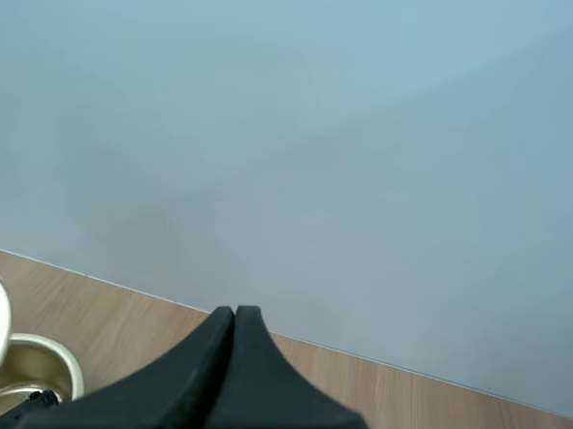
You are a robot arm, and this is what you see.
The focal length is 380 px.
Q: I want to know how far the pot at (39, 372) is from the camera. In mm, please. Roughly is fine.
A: 369 mm.
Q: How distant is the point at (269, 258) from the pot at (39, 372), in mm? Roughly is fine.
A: 263 mm.
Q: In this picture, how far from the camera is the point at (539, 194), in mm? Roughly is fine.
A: 317 mm.
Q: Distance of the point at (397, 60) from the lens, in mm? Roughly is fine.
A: 283 mm.
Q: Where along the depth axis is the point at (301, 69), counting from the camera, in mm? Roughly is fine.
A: 303 mm.
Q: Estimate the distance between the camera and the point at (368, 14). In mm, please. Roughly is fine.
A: 268 mm.
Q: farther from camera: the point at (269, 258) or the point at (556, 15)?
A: The point at (269, 258).
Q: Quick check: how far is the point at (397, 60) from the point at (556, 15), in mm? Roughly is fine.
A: 98 mm.
